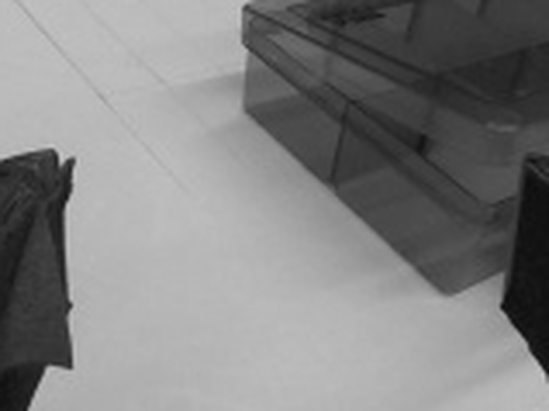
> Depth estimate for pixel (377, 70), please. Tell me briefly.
About 0.313 m.
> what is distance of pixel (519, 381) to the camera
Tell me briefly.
That's 0.293 m.
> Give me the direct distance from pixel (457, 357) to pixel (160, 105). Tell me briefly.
It comes to 0.206 m.
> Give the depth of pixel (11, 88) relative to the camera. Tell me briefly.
The depth is 0.401 m.
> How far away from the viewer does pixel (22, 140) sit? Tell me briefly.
I'd estimate 0.367 m.
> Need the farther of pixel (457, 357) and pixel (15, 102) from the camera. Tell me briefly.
Looks like pixel (15, 102).
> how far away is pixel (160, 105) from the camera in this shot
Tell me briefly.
The depth is 0.408 m.
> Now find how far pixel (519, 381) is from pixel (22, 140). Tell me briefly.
They're about 0.251 m apart.
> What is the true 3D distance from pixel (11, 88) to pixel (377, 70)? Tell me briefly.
Roughly 0.207 m in a straight line.
